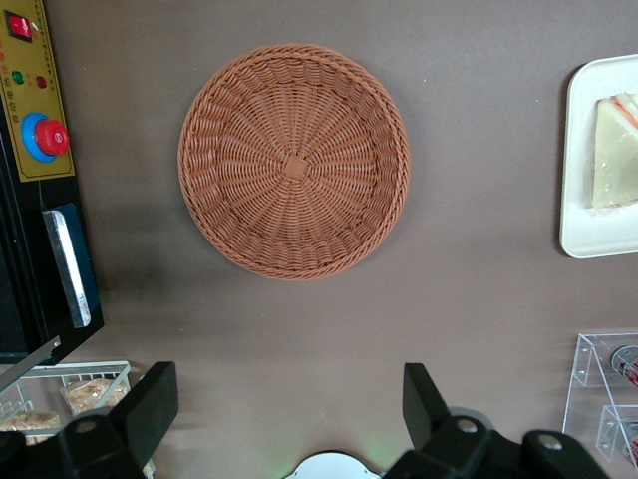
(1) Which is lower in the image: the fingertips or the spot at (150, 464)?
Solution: the spot at (150, 464)
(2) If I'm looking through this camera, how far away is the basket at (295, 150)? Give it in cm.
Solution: 51.6
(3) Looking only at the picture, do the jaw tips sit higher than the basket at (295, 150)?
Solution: no
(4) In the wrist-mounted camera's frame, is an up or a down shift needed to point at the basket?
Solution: up
